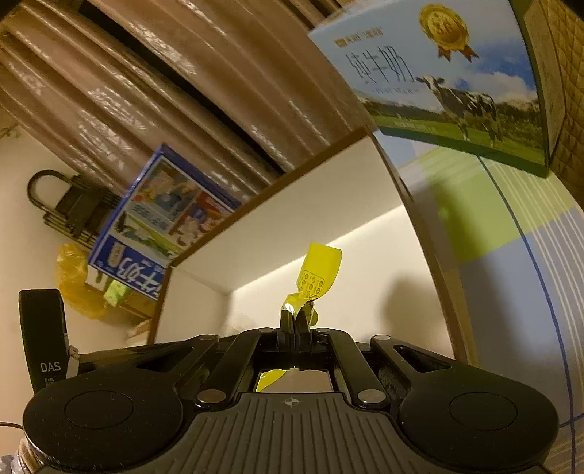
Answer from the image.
- The surface at (x=104, y=315): how much farther than the surface at (x=400, y=169)? Use cm. Just the number.
= 104.0
- Has the surface at (x=323, y=170) got more than 20 cm of space between it and the camera? Reply YES or NO.
= YES
- If you measured from the camera, would the surface at (x=120, y=184) or the surface at (x=417, y=291) be closer?
= surface at (x=417, y=291)
